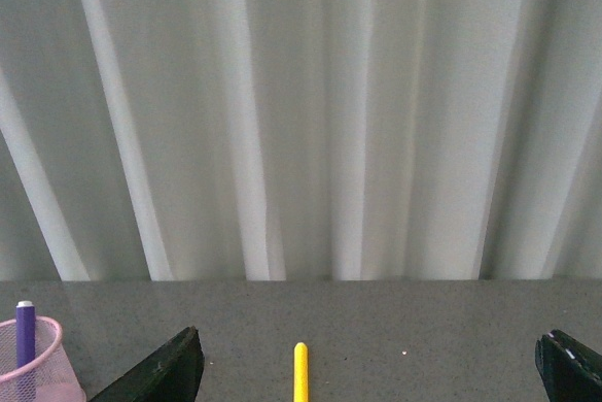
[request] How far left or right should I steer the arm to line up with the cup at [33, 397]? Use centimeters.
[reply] 27.6 centimeters left to line up with the cup at [33, 397].
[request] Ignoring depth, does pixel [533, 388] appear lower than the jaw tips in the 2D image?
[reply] Yes.
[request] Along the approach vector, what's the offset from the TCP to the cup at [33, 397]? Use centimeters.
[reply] Approximately 17.3 centimeters.
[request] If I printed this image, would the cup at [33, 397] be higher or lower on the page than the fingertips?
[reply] The cup at [33, 397] is lower in the image.
